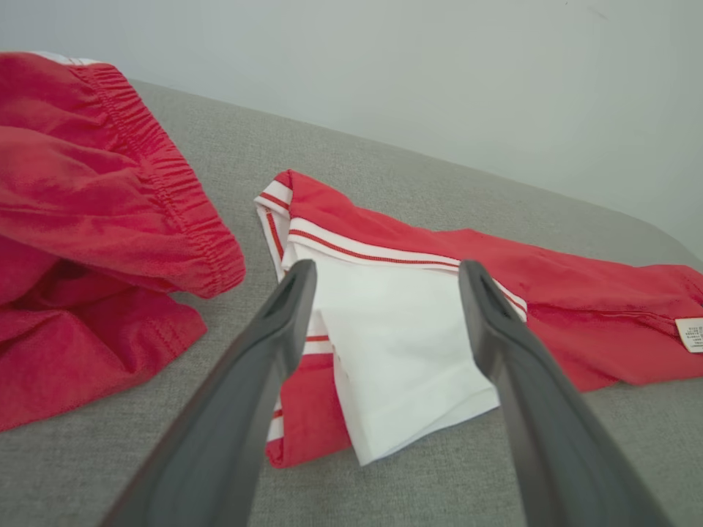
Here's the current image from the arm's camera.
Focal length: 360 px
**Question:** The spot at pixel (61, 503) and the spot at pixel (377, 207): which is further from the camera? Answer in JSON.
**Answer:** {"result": "spot at pixel (377, 207)"}

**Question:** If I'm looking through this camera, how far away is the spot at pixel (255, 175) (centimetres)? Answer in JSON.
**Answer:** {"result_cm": 25.8}

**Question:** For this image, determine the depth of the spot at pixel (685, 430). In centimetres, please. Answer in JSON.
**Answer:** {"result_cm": 21.7}

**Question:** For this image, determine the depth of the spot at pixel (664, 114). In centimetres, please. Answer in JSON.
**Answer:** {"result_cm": 55.3}

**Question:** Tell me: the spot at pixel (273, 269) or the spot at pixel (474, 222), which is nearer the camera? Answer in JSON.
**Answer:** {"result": "spot at pixel (273, 269)"}

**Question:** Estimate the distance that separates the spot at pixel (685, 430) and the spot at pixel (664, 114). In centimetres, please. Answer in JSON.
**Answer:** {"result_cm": 59.2}

